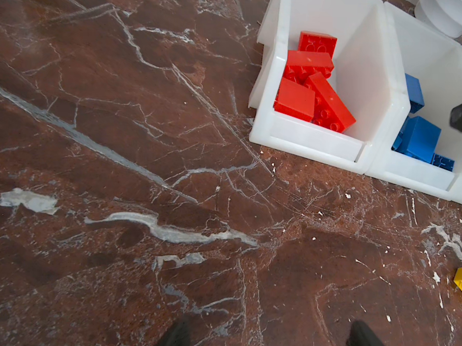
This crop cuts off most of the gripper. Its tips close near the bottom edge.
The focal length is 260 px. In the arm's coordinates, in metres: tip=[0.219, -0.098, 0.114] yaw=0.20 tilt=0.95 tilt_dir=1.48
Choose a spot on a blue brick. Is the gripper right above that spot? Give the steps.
Blue brick: at (419, 130)
Where the gripper would land: (208, 327)
Offset right in the image ≈ 0.197 m
Offset up in the image ≈ 0.171 m
Image right, in the arm's axes = (cos(yaw), sin(yaw)) = (cos(0.20), sin(0.20)) = (0.980, 0.199)
Image up, in the arm's axes = (-sin(yaw), cos(yaw)) = (-0.199, 0.980)
Move = offset right × image right + offset up × image up = 0.197 × (0.980, 0.199) + 0.171 × (-0.199, 0.980) = (0.159, 0.207) m
Goal = tip + move = (0.219, -0.098) + (0.159, 0.207) = (0.378, 0.109) m
Length of the move = √(0.159² + 0.207²) = 0.261 m
Lined up (within 0.02 m)? 0.261 ≥ 0.02, so no
